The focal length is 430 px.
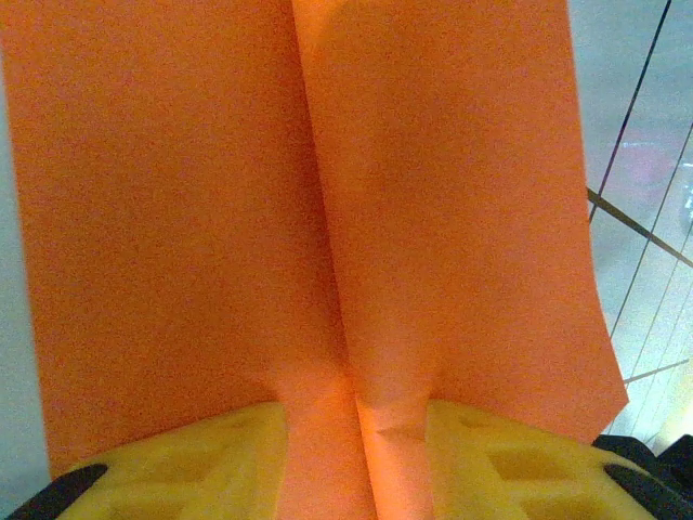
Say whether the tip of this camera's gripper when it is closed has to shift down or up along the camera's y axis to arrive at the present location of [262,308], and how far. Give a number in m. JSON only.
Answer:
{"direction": "up", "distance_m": 0.026}

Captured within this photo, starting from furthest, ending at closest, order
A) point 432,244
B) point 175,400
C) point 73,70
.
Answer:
point 432,244 > point 175,400 > point 73,70

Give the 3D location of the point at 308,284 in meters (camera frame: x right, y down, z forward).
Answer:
(-0.007, 0.004, 0.085)

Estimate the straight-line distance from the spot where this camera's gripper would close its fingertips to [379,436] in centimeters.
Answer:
0.9

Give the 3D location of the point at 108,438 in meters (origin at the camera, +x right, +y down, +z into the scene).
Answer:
(-0.038, 0.028, 0.068)

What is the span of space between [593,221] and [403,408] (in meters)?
0.135

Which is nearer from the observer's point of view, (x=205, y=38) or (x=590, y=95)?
(x=205, y=38)

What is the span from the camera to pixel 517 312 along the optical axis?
106 millimetres

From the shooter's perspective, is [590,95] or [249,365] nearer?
[249,365]

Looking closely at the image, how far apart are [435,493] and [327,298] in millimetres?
44

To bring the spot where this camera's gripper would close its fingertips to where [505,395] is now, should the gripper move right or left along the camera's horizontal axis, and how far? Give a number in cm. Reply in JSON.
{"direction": "right", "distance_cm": 3.9}

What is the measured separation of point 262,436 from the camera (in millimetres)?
75

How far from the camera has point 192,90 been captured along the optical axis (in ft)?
0.203

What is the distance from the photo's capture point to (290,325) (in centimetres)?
8.4

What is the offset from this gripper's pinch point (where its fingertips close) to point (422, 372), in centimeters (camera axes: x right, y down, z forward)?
(1.6, -0.9, 0.3)

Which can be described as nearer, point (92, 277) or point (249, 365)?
point (92, 277)

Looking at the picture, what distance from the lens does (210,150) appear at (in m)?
0.066

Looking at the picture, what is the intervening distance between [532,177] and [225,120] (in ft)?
0.239

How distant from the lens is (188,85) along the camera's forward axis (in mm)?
61

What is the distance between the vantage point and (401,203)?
0.291ft

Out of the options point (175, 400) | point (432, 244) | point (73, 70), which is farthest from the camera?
point (432, 244)

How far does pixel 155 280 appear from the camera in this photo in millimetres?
66

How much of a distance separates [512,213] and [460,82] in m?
0.033

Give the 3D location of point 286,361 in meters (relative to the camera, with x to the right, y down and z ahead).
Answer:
(-0.012, 0.020, 0.085)

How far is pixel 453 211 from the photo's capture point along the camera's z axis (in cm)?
9.5

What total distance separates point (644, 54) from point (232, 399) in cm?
19.3
